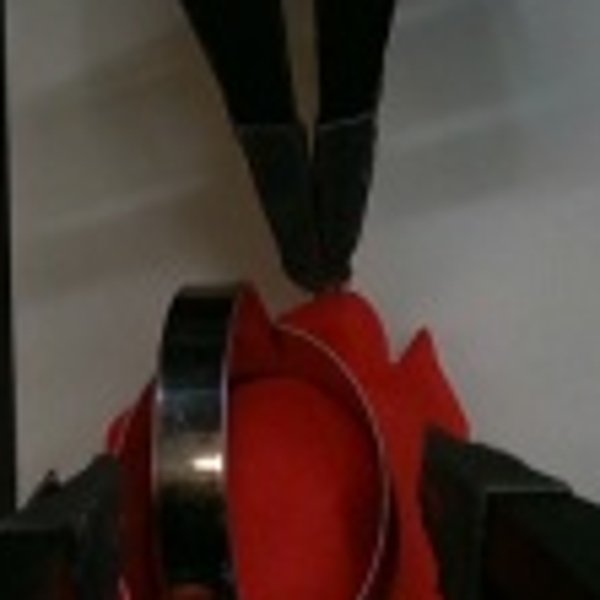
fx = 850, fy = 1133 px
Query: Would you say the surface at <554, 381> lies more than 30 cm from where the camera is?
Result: no
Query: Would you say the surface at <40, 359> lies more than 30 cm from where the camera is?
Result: no
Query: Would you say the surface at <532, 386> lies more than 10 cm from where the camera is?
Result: yes
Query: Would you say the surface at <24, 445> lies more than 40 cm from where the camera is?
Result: no
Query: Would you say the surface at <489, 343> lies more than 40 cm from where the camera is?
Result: no
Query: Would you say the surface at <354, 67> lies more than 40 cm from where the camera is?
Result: no
